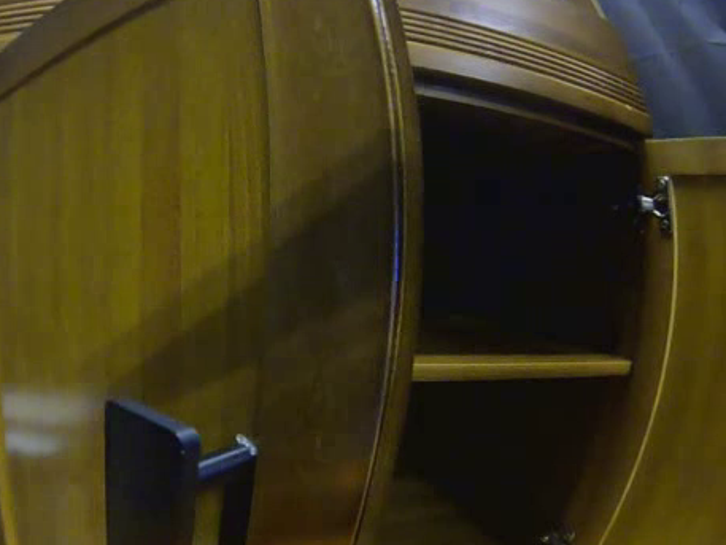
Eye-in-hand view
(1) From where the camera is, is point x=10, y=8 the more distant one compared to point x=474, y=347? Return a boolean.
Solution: false
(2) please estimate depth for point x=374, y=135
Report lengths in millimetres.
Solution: 116
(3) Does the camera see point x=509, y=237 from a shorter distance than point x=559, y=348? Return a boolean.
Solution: false
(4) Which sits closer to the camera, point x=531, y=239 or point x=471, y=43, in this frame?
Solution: point x=471, y=43
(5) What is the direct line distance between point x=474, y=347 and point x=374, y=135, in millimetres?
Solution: 349
